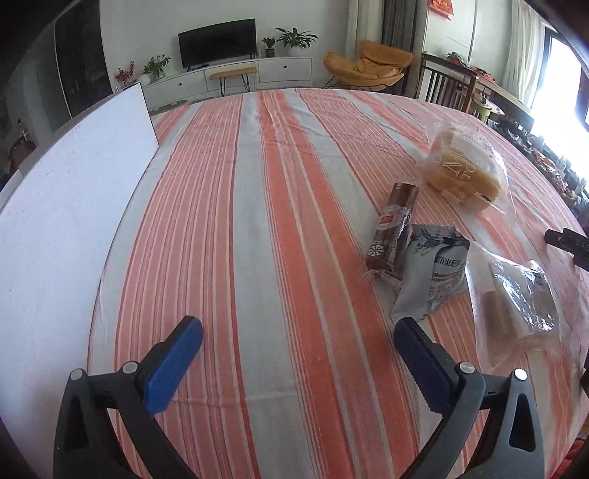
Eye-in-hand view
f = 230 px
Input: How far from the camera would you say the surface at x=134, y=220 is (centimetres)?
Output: 15.9 centimetres
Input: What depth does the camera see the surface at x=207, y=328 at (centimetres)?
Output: 11.0 centimetres
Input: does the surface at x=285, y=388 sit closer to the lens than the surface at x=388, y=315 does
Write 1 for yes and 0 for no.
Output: 1
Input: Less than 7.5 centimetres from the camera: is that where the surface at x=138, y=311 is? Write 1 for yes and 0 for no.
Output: 0
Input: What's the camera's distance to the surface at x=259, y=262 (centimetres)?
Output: 13.5 centimetres
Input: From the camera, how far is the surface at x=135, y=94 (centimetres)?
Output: 15.5 centimetres
